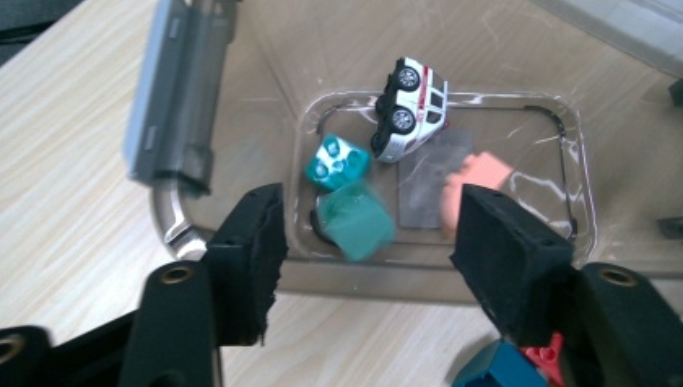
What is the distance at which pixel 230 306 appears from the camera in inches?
2.92

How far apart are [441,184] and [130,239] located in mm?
221

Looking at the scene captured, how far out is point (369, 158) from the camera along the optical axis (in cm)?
24.5

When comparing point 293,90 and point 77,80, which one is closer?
point 293,90

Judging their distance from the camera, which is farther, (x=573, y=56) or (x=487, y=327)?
(x=573, y=56)

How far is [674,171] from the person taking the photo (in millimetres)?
232

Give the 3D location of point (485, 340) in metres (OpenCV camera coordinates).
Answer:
(0.087, 0.089, 0.213)

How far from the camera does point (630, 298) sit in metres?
0.061

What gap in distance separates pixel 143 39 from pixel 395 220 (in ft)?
0.857

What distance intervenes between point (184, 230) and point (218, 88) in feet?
0.209

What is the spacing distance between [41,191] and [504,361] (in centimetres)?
33.8

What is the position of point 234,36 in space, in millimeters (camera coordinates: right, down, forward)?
(-48, -71, 158)

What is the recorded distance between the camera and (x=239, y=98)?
16.3 centimetres

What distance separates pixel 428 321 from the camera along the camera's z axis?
8.60 inches

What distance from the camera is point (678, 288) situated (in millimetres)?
98

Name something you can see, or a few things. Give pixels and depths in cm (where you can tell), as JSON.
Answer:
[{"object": "salmon brick", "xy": [475, 173]}, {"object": "green-teal brick", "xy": [353, 221], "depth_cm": 21.4}, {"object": "bin", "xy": [241, 47], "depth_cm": 16.4}, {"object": "turquoise brick", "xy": [339, 161], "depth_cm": 23.0}, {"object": "white toy car", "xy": [410, 109], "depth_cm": 20.8}]

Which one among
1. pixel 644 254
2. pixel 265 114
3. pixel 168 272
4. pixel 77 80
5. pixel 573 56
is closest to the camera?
pixel 168 272

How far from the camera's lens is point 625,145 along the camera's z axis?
0.785 feet
